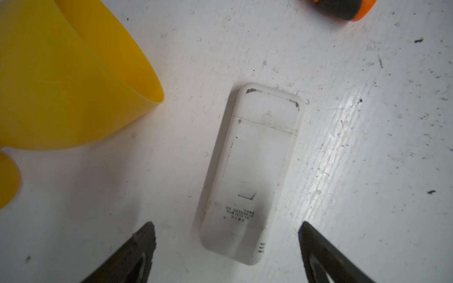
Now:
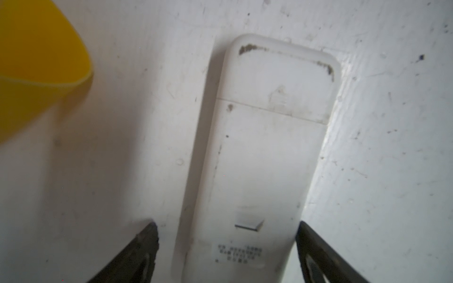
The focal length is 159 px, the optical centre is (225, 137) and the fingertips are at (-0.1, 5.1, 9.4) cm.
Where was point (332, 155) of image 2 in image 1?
[305, 158]
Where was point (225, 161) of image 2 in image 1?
[234, 152]
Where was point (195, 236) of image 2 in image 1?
[212, 199]
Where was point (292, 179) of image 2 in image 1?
[274, 166]
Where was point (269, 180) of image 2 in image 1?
[260, 166]
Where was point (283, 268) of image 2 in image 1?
[267, 227]
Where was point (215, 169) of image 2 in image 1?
[228, 156]
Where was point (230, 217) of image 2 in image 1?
[235, 188]
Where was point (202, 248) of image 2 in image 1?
[215, 208]
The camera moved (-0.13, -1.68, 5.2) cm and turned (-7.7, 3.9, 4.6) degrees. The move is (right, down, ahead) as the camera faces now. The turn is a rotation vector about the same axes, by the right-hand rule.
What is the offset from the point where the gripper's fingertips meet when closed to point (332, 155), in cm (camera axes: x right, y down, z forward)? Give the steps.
In image 1: (305, 158)
Lens distortion: small
Corrected for the turn = (305, 158) rotated by (7.7, -3.9, -4.6) degrees = (292, 130)
Shift in x = 292 − 332 = -40 px
Pixels from centre = 292 − 225 = 67 px
Depth = (focal length × move right − pixels from centre × move ahead) / shift = (159 × (-0.13) − 67 × 5.2) / (-40) = (-20.67 − 348.4) / (-40) = -369.07 / (-40) = 9.2 cm
Right of the camera = (x − centre x) × depth / focal length = (332 − 225) × 9.2 / 159 = 6.2 cm
Down from the camera = (y − centre y) × depth / focal length = (155 − 137) × 9.2 / 159 = 1.0 cm
From the fingertips = (right, down, depth) − fingertips = (6.2, 1.0, 9.2) − (-0.1, 5.1, 9.4) = (6.3, -4.1, -0.2) cm
Between the fingers? no
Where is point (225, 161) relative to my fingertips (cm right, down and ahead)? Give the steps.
In image 1: (234, 152)
Lens distortion: small
Corrected for the turn = (234, 152) rotated by (7.7, -3.9, -4.6) degrees = (223, 130)
Shift in y = 130 − 161 = -31 px
Pixels from centre = 130 − 137 = -7 px
Depth = (focal length × move down − pixels from centre × move ahead) / shift = (159 × (-1.68) − (-7) × 5.2) / (-31) = (-267.12 − (-36.4)) / (-31) = -230.72 / (-31) = 7.4 cm
Right of the camera = (x − centre x) × depth / focal length = (225 − 225) × 7.4 / 159 = 0.0 cm
Down from the camera = (y − centre y) × depth / focal length = (161 − 137) × 7.4 / 159 = 1.1 cm
From the fingertips = (right, down, depth) − fingertips = (0.0, 1.1, 7.4) − (-0.1, 5.1, 9.4) = (0.1, -4.0, -2.0) cm
Between the fingers? no
